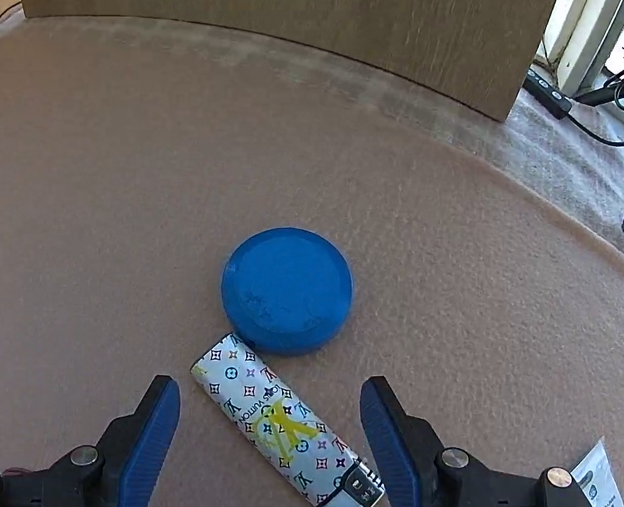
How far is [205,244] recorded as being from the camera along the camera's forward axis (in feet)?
0.526

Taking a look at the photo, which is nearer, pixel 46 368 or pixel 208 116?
pixel 46 368

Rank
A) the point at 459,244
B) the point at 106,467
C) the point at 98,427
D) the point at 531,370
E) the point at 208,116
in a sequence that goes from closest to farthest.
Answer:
the point at 106,467, the point at 98,427, the point at 531,370, the point at 459,244, the point at 208,116

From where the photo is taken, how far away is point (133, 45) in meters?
0.246

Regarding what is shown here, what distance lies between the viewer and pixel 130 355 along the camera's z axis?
13.4 centimetres

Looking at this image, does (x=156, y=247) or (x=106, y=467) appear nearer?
(x=106, y=467)

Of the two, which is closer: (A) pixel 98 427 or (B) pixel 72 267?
(A) pixel 98 427

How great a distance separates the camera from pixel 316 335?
0.132m

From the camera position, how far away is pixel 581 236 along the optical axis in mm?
178

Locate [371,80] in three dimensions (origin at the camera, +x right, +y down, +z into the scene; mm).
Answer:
(41, -113, 225)

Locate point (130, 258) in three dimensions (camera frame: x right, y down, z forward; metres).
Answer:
(-0.081, 0.001, 0.155)

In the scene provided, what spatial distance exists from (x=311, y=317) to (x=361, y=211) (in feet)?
0.203

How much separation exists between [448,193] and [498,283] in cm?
5.2

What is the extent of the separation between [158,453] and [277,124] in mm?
171

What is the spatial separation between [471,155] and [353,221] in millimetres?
89

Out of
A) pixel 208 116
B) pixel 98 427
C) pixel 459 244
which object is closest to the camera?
pixel 98 427

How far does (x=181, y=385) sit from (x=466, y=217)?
0.495ft

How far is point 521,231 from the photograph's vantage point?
6.88 inches

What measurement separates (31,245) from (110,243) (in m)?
0.051

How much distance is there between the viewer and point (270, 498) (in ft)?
0.371

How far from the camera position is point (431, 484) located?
6.7cm

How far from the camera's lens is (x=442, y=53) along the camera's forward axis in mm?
203

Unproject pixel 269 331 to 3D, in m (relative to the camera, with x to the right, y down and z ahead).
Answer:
(-0.015, 0.028, 0.130)
